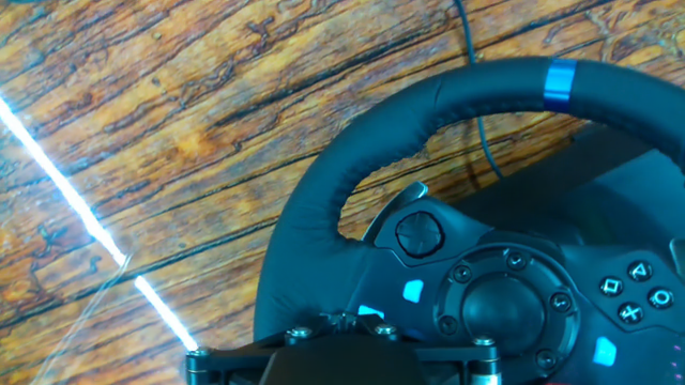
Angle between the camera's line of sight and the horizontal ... 65 deg
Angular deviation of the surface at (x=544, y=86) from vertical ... 63 deg
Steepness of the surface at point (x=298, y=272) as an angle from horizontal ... 34 deg
